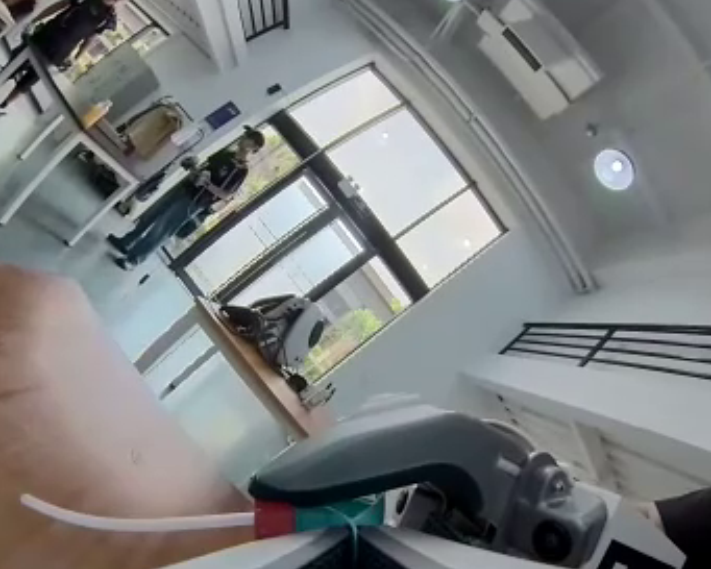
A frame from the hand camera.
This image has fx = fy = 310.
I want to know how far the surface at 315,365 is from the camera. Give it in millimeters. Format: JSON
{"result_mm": 4126}
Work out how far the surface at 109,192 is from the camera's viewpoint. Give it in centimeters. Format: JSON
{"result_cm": 361.7}
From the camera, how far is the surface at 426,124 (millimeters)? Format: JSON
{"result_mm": 4814}
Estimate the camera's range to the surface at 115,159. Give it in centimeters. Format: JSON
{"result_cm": 174.8}
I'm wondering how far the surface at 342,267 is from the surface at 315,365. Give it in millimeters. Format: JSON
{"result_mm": 1383}
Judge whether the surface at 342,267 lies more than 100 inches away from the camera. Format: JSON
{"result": true}
